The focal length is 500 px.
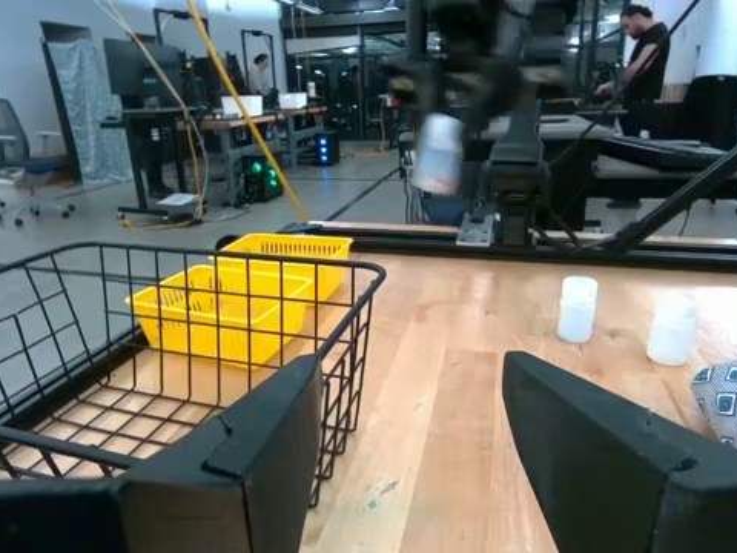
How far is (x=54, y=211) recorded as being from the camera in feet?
14.21

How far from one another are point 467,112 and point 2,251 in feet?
12.51

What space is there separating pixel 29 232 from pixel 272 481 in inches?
176.16

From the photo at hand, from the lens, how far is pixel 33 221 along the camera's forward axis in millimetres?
4030

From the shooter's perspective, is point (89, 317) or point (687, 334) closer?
point (687, 334)

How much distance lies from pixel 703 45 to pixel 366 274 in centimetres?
443.6

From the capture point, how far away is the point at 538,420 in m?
0.09

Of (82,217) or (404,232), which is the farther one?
(82,217)

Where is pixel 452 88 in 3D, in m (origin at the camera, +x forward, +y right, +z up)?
(0.459, 0.077, 0.174)

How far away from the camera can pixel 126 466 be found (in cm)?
20.8

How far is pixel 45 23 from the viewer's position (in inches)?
191.69

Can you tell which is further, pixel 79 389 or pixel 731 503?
pixel 79 389

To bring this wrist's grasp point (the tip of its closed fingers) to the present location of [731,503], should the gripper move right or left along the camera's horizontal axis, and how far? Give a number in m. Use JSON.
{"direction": "right", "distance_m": 0.026}

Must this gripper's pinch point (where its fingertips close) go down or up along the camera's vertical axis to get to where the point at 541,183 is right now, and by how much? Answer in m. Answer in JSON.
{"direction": "up", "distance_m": 0.151}

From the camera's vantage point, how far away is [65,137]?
15.853 ft

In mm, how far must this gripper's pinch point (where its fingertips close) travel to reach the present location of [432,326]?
450

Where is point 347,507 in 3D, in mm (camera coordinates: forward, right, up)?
(318, -13, -149)

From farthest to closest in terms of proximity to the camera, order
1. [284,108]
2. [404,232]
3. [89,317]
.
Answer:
[284,108] > [89,317] > [404,232]

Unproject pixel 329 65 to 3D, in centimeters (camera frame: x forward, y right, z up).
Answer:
(505.3, -39.8, 214.4)

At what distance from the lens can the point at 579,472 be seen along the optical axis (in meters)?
0.07

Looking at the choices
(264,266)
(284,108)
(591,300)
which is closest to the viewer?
(591,300)

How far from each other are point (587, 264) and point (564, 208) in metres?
0.45

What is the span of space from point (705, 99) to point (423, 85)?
3.62 m

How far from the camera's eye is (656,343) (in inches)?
18.38

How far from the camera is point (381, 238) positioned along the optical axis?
820mm

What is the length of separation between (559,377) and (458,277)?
609 millimetres

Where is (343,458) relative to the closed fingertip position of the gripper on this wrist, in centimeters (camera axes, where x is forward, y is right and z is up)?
(25.1, -2.8, -11.3)
